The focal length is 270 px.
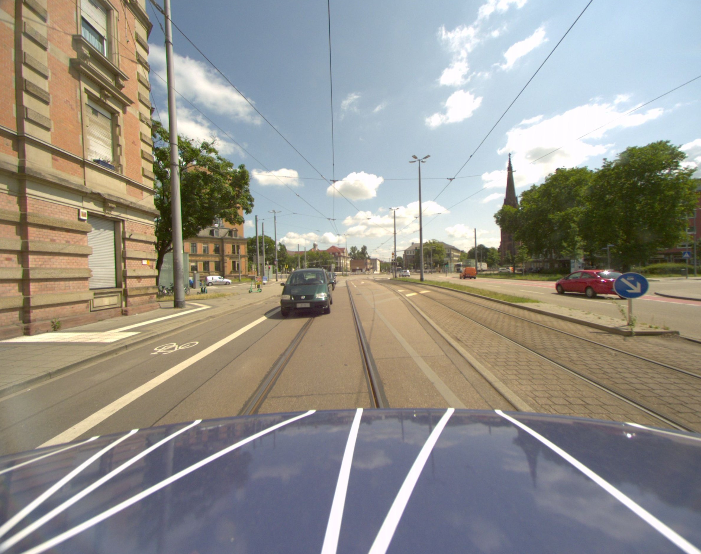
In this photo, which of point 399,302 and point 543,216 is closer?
point 399,302

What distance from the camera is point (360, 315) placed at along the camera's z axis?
1031 cm

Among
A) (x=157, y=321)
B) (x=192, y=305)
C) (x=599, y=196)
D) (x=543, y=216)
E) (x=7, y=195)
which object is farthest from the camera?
(x=543, y=216)

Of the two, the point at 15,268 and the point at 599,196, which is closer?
the point at 15,268

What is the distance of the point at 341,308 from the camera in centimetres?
1208

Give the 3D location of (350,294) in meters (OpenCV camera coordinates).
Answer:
(0.06, 1.25, 19.79)

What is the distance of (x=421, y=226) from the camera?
3055cm

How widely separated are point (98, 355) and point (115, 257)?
523cm

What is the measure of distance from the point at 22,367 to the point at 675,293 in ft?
84.6

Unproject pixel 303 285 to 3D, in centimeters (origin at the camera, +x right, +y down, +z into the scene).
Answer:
(-196, 35, 1160)

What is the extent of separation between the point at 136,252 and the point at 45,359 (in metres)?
5.81

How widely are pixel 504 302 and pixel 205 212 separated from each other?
2014 centimetres

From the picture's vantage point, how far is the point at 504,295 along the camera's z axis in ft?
45.2

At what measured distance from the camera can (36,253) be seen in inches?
276

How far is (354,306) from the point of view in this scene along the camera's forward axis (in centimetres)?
1259

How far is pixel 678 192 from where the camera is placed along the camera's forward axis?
110 ft

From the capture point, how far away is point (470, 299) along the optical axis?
1321 centimetres

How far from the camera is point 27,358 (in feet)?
18.4

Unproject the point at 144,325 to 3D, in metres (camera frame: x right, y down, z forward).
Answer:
(-6.37, 1.52, 8.68)

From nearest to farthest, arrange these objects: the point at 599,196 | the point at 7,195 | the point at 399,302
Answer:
the point at 7,195 < the point at 399,302 < the point at 599,196

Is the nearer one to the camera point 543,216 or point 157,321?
point 157,321

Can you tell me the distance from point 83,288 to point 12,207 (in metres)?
2.53

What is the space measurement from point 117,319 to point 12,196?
172 inches
